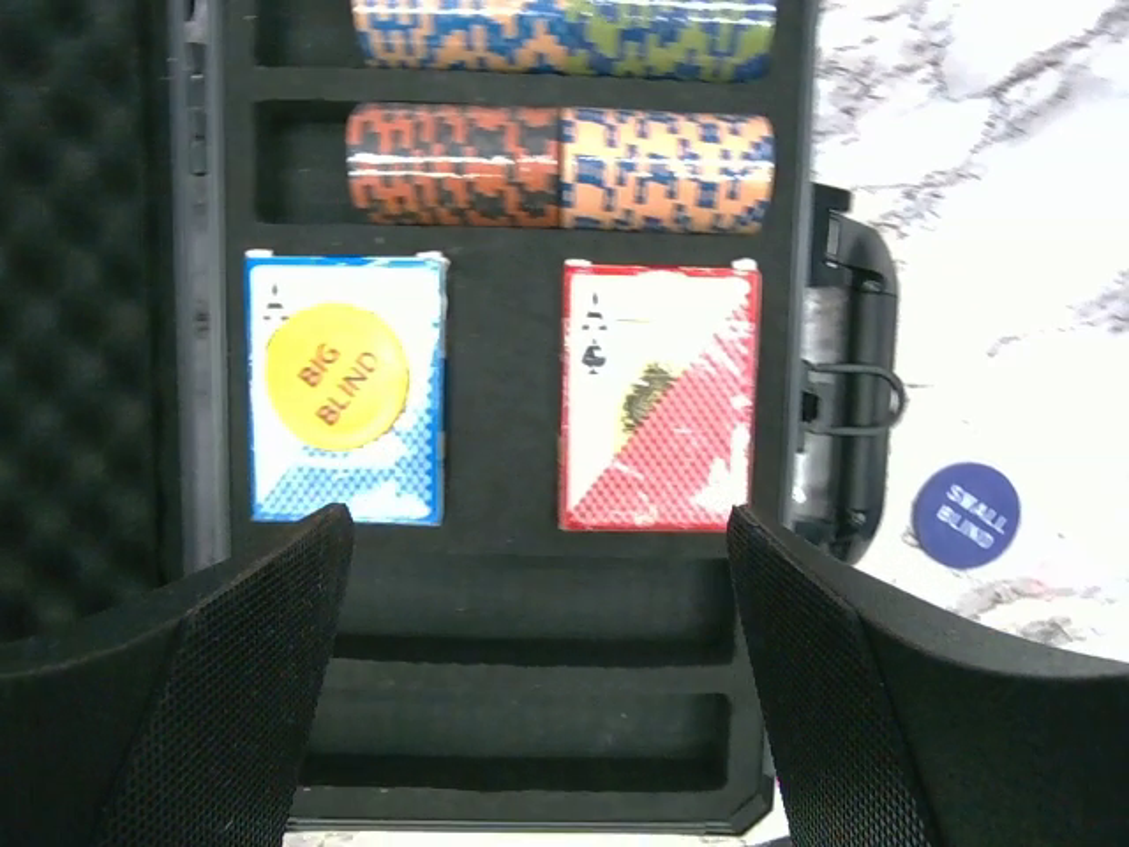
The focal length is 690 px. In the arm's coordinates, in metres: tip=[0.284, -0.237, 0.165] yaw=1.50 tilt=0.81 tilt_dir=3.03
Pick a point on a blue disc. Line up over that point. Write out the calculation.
Blue disc: at (965, 510)
Going straight down, the gripper lands at: (538, 468)
Error right in the picture ≈ 0.189 m
Error up in the picture ≈ -0.026 m
Picture right, in the arm's axes = (cos(yaw), sin(yaw)) = (cos(1.50), sin(1.50)) = (0.071, 0.997)
Picture up, in the arm's axes = (-sin(yaw), cos(yaw)) = (-0.997, 0.071)
Move = error right * picture right + error up * picture up = 0.189 * (0.071, 0.997) + (-0.026) * (-0.997, 0.071) = (0.039, 0.187) m
Target = tip + move = (0.284, -0.237) + (0.039, 0.187) = (0.323, -0.050) m
Length of the move = sqrt(0.039^2 + 0.187^2) = 0.191 m
Lined up already (within 0.02 m)? 0.191 >= 0.02, so no
